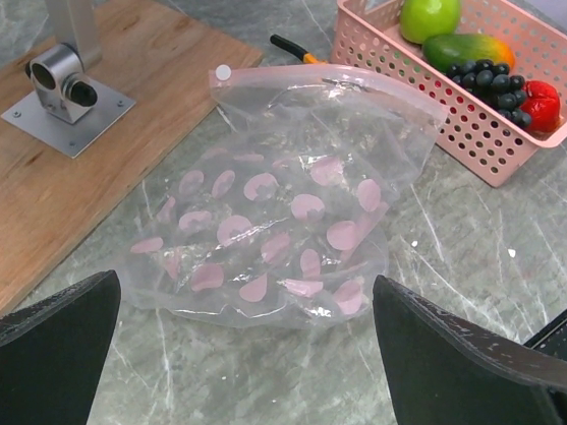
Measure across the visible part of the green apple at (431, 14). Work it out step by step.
Real span ≈ 7.4 cm
Opposite edges: (401, 14), (459, 14)
Apparent span = 459 − 401 = 58 px
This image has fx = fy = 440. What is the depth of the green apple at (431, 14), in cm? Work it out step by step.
Depth = focal length × real span ÷ apparent span = 440 × 7.4 ÷ 58 = 56.1 cm
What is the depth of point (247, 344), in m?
0.38
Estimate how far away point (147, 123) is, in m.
0.48
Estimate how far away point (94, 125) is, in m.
0.46
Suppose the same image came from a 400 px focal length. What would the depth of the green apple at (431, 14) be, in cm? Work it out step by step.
Depth = focal length × real span ÷ apparent span = 400 × 7.4 ÷ 58 = 51.0 cm
